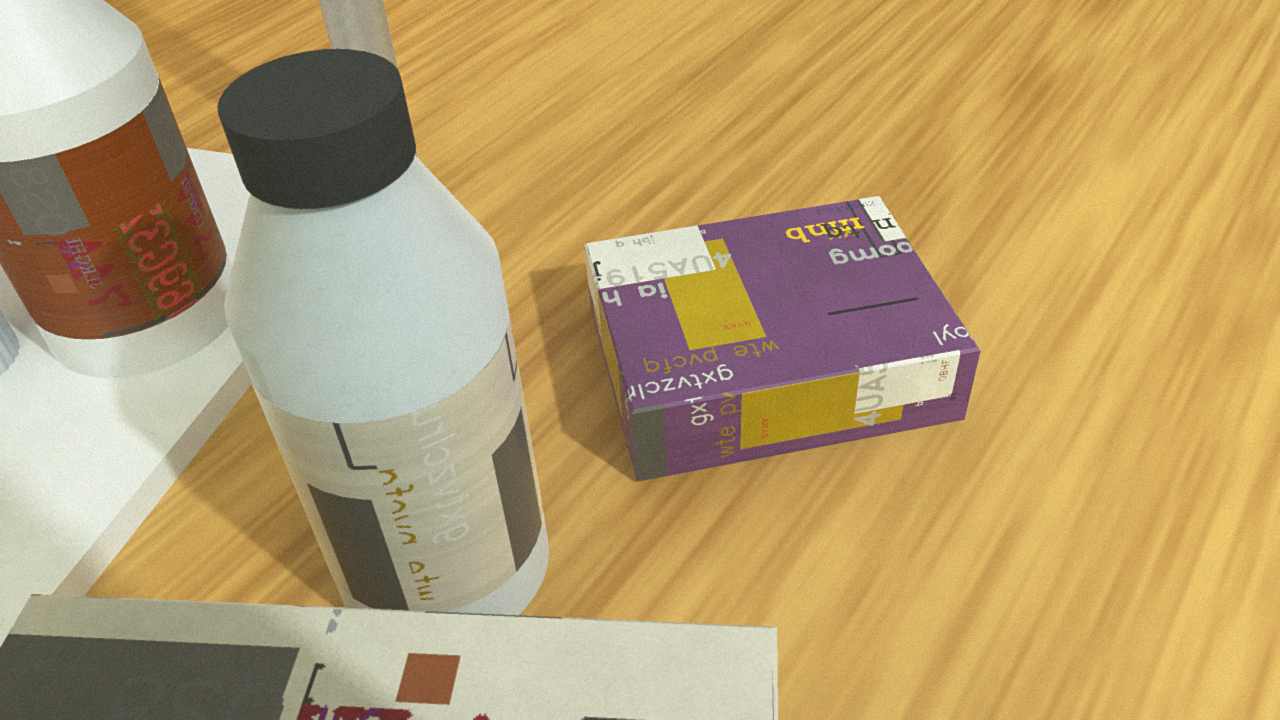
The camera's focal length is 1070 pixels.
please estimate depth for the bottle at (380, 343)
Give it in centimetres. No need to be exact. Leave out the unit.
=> 18
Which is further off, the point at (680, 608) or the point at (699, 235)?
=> point at (699, 235)
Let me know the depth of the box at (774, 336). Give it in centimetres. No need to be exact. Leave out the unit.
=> 28
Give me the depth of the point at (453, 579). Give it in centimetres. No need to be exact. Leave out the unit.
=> 23
